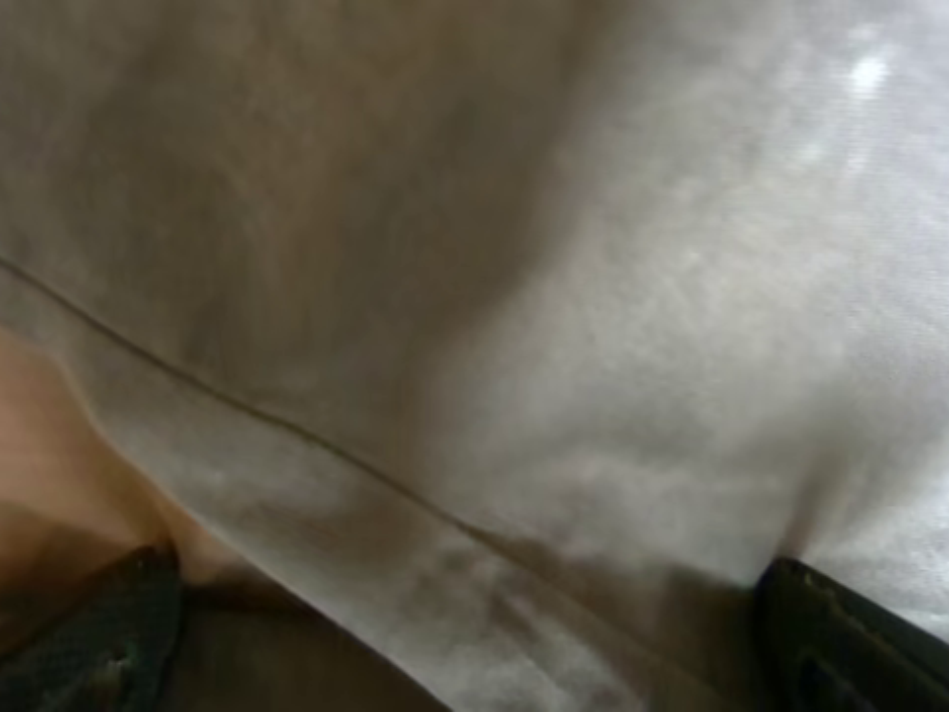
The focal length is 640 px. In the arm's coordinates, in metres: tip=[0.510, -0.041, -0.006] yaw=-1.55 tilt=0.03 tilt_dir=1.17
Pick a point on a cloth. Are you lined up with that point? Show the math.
Cloth: pixel (562, 299)
Spot straight below the gripper: (464, 584)
Offset right in the picture ≈ 0.011 m
Offset up in the picture ≈ 0.045 m
Picture right, in the arm's axes = (cos(yaw), sin(yaw)) = (cos(-1.55), sin(-1.55)) = (0.021, -1.000)
Picture up, in the arm's axes = (-sin(yaw), cos(yaw)) = (1.000, 0.021)
Move = offset right × picture right + offset up × picture up = 0.011 × (0.021, -1.000) + 0.045 × (1.000, 0.021) = (0.045, -0.010) m
Goal = tip + move = (0.510, -0.041) + (0.045, -0.010) = (0.555, -0.051) m
Length of the move = √(0.045² + (-0.010)²) = 0.046 m
Lined up (within 0.02 m)? 0.046 ≥ 0.02, so no
